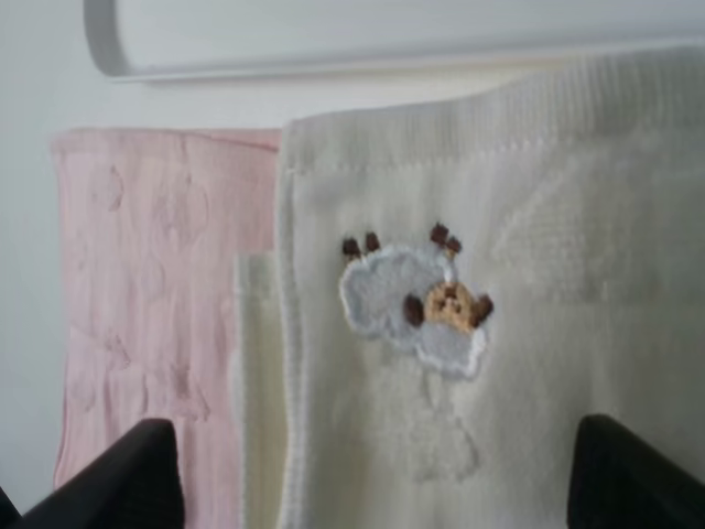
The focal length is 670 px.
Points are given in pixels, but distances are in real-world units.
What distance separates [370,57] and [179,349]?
7.16 inches

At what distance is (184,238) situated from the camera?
1.012 feet

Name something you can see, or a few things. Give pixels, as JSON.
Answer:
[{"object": "cream towel", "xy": [364, 442]}]

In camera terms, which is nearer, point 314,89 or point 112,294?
point 314,89

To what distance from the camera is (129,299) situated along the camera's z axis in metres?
0.354

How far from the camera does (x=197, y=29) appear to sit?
0.279m

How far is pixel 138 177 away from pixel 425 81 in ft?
0.636

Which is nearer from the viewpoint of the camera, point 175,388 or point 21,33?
point 175,388

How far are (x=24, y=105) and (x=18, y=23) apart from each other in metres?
0.051

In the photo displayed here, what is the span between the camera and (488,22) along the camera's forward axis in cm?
17.4

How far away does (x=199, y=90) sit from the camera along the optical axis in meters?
0.285

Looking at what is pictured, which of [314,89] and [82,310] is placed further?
[82,310]

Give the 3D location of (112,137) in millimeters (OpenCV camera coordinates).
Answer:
(-126, -67, 352)

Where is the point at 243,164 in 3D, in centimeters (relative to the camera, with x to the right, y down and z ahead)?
(-4.4, -4.0, 26.5)

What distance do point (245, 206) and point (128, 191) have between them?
0.109 m

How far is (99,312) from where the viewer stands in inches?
15.02

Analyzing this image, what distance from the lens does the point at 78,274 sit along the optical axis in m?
0.398

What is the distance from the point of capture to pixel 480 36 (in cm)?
17.6
